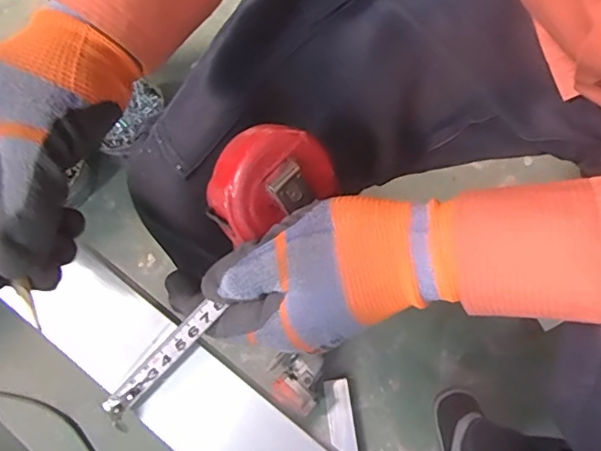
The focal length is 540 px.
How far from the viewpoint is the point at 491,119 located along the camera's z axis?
0.398m

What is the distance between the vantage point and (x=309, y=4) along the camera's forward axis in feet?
1.171

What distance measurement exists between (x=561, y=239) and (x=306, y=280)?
112mm

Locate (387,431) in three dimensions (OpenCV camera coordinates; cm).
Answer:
(14.4, 33.9, 89.7)

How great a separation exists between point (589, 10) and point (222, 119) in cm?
23.1

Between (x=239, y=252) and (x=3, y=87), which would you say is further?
(x=239, y=252)

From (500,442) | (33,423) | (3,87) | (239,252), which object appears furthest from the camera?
(33,423)

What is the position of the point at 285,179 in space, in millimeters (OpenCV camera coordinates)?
(-8, -23, 271)

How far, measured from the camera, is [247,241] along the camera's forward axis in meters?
0.276

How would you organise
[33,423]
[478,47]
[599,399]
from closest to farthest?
1. [478,47]
2. [599,399]
3. [33,423]

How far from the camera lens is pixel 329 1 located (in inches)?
13.88

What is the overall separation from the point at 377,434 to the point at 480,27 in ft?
2.366

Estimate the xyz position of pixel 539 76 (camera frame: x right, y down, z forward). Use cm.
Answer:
(16.0, -10.0, 36.4)

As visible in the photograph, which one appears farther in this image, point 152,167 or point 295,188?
point 152,167

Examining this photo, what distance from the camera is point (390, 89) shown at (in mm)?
366

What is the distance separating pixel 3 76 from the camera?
0.744 feet

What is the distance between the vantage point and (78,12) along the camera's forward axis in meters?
0.246

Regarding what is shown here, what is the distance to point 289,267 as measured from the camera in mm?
256

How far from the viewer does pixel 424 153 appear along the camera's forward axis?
423 millimetres

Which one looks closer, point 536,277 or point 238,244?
point 536,277

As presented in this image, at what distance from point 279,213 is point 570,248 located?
0.136 metres

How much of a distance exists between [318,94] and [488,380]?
70.2cm

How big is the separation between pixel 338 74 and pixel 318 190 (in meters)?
0.106
